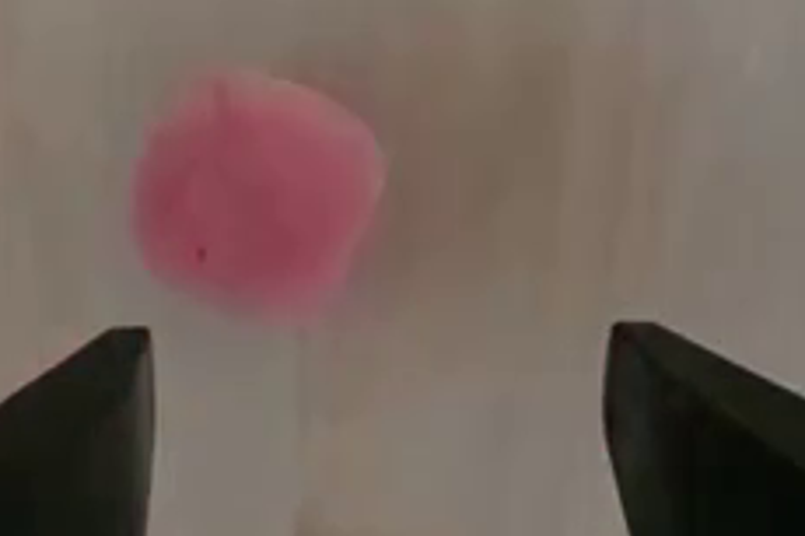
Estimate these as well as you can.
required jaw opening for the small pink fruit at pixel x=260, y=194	0.03 m
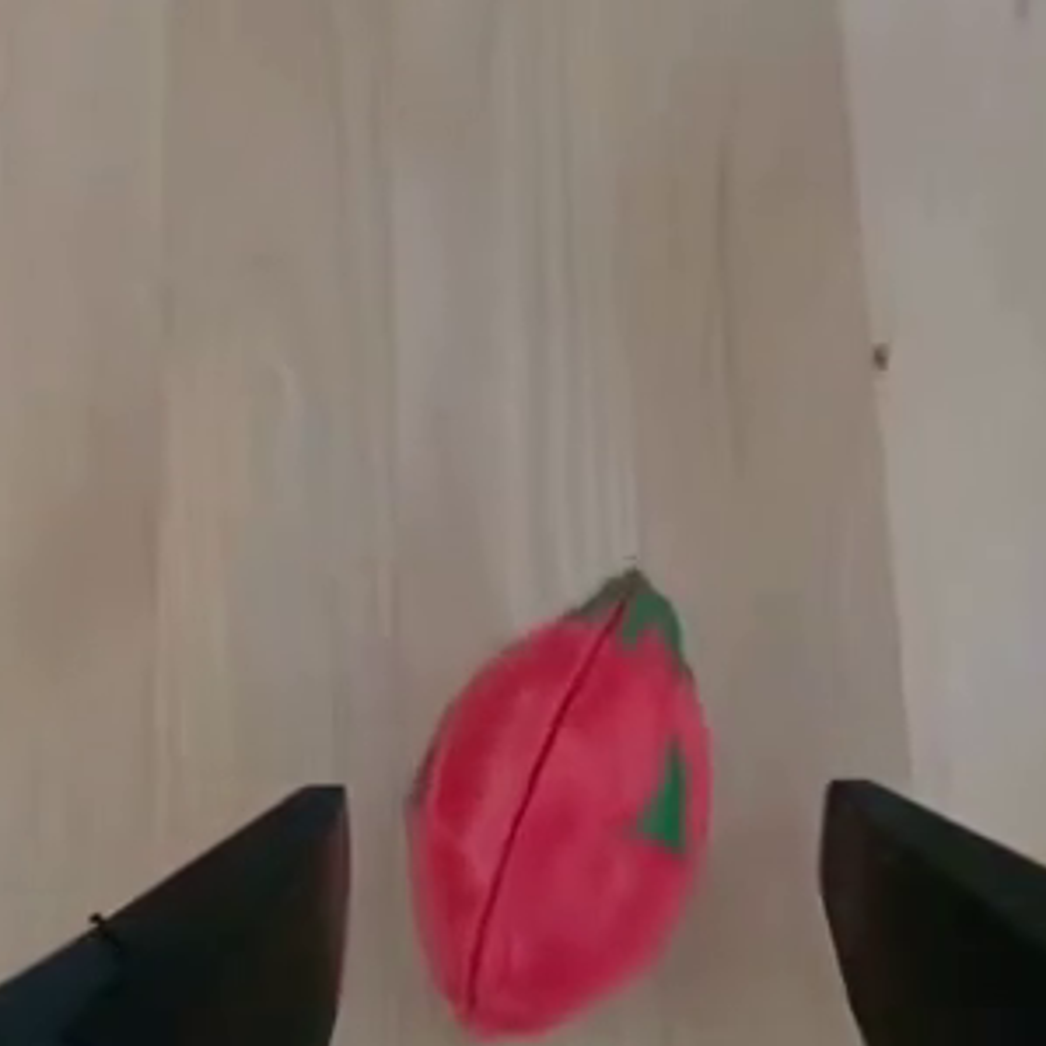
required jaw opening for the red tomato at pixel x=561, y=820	0.05 m
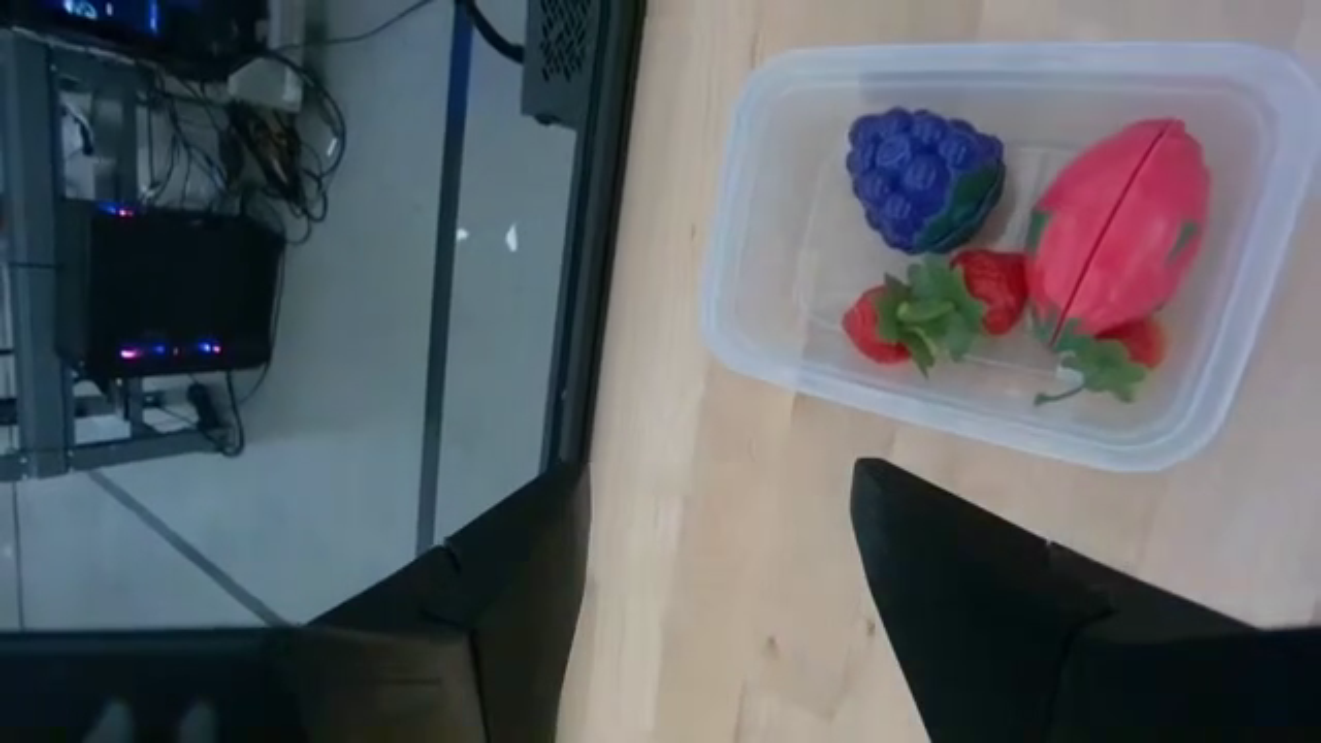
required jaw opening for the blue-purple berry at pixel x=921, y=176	0.05 m
